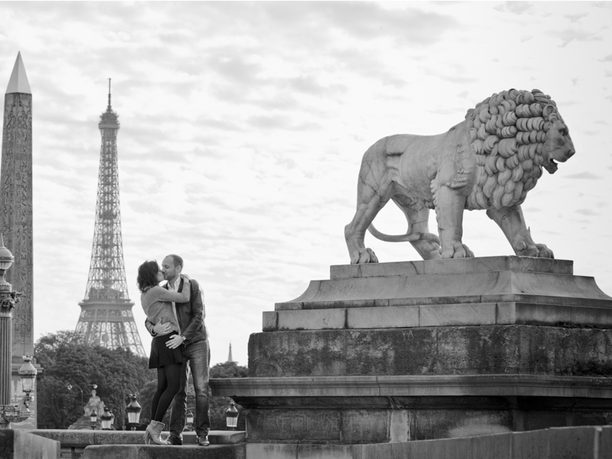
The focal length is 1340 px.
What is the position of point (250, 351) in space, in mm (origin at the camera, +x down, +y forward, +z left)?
(1108, 12168, 509)

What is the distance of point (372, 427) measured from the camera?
37.0 ft

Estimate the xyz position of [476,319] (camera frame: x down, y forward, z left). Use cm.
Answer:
(74, 1093, -139)

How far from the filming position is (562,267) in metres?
11.8

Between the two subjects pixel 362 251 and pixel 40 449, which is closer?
pixel 40 449

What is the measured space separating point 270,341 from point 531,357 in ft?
8.20

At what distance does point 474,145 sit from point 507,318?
6.34 ft

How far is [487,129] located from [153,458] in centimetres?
413

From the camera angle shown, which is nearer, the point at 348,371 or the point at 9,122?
the point at 348,371

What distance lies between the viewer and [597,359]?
1107cm

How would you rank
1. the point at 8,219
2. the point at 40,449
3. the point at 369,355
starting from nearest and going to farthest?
the point at 40,449
the point at 369,355
the point at 8,219

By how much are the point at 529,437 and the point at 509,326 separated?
12.0 ft

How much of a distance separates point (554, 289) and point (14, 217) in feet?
168

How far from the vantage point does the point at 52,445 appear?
30.2ft

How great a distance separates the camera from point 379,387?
434 inches

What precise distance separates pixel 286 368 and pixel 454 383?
190 cm

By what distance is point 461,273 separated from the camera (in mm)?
11504

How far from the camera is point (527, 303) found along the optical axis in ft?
35.6

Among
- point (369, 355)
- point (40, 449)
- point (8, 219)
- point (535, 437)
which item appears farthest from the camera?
point (8, 219)

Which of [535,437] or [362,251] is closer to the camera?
[535,437]

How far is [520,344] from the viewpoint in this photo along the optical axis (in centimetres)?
1061

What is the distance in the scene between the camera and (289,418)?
1178 centimetres

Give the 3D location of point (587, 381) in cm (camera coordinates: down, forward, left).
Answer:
(121, 1062, -223)
